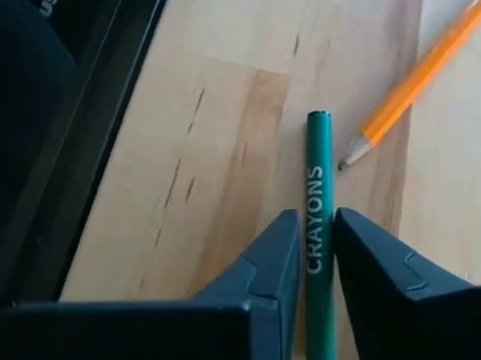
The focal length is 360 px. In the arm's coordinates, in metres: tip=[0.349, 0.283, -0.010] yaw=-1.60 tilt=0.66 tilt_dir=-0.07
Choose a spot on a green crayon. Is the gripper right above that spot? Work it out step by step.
Green crayon: pixel (318, 184)
Where the gripper would land: (316, 222)
Error right in the picture ≈ -0.002 m
Error up in the picture ≈ 0.007 m
Picture right, in the arm's axes = (cos(yaw), sin(yaw)) = (cos(-1.60), sin(-1.60)) = (-0.029, -1.000)
Picture up, in the arm's axes = (-sin(yaw), cos(yaw)) = (1.000, -0.029)
Move = error right × picture right + error up × picture up = -0.002 × (-0.029, -1.000) + 0.007 × (1.000, -0.029) = (0.007, 0.002) m
New position = tip + move = (0.349, 0.283) + (0.007, 0.002) = (0.356, 0.285) m
Length of the move = √(0.007² + 0.002²) = 0.007 m
Lined up (within 0.02 m)? 0.007 < 0.02, so yes
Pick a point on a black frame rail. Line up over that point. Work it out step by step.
Black frame rail: pixel (110, 127)
Where the gripper would land: (316, 222)
Error right in the picture ≈ -0.058 m
Error up in the picture ≈ 0.022 m
Picture right, in the arm's axes = (cos(yaw), sin(yaw)) = (cos(-1.60), sin(-1.60)) = (-0.029, -1.000)
Picture up, in the arm's axes = (-sin(yaw), cos(yaw)) = (1.000, -0.029)
Move = error right × picture right + error up × picture up = -0.058 × (-0.029, -1.000) + 0.022 × (1.000, -0.029) = (0.024, 0.057) m
New position = tip + move = (0.349, 0.283) + (0.024, 0.057) = (0.373, 0.340) m
Length of the move = √(0.024² + 0.057²) = 0.062 m
Lined up before moving (within 0.02 m)? 0.062 ≥ 0.02, so no
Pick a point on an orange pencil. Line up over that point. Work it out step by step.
Orange pencil: pixel (436, 54)
Where the gripper would land: (316, 222)
Error right in the picture ≈ 0.034 m
Error up in the picture ≈ 0.047 m
Picture right, in the arm's axes = (cos(yaw), sin(yaw)) = (cos(-1.60), sin(-1.60)) = (-0.029, -1.000)
Picture up, in the arm's axes = (-sin(yaw), cos(yaw)) = (1.000, -0.029)
Move = error right × picture right + error up × picture up = 0.034 × (-0.029, -1.000) + 0.047 × (1.000, -0.029) = (0.046, -0.035) m
New position = tip + move = (0.349, 0.283) + (0.046, -0.035) = (0.395, 0.248) m
Length of the move = √(0.046² + (-0.035)²) = 0.058 m
Lined up before moving (within 0.02 m)? 0.058 ≥ 0.02, so no
